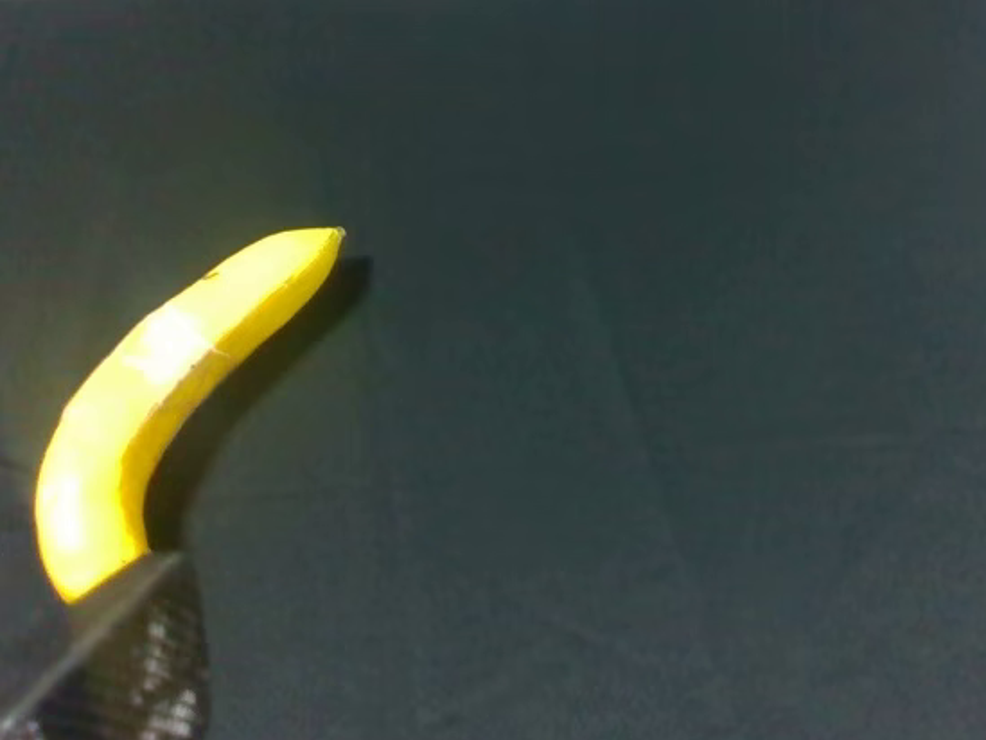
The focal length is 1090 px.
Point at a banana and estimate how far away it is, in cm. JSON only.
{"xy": [171, 376], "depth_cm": 41.6}
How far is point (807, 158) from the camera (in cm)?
55.0
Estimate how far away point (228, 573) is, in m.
0.396
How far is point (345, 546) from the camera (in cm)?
40.4
